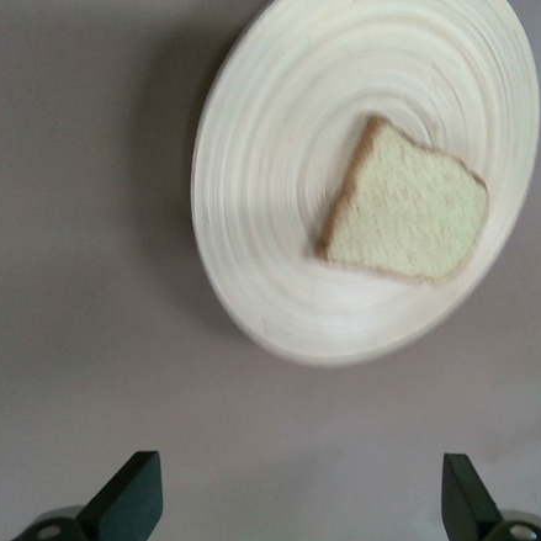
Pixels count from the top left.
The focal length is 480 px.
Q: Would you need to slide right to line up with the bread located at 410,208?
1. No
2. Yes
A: 2
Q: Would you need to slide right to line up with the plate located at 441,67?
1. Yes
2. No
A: 1
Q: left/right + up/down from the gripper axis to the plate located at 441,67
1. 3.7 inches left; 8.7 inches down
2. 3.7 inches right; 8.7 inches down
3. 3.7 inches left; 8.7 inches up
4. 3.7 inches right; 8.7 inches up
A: 4
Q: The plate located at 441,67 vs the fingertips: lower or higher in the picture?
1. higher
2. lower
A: 1
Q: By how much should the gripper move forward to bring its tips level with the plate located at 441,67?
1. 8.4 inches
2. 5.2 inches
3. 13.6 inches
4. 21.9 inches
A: 1
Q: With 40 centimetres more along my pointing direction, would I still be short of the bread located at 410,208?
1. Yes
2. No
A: 2
